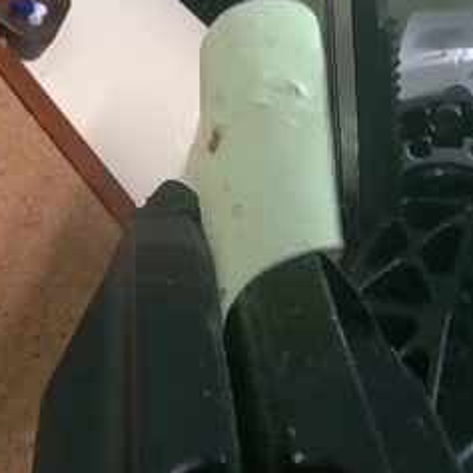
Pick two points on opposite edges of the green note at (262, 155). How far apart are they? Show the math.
Real size ≈ 1.6 cm
Edges: (189, 163), (334, 149)
Size in pixels = √((334 - 189)² + (163 - 149)²) = 146 px
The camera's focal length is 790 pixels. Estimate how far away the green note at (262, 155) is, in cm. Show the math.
Distance from the camera = focal length × real size / size in pixels = 790 × 1.6 / 146 = 8.7 cm
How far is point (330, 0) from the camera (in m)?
0.126
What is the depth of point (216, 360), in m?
0.062
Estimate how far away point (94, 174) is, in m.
0.328
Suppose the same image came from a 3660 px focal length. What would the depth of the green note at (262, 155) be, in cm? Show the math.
Distance from the camera = focal length × real size / size in pixels = 3660 × 1.6 / 146 = 40.1 cm
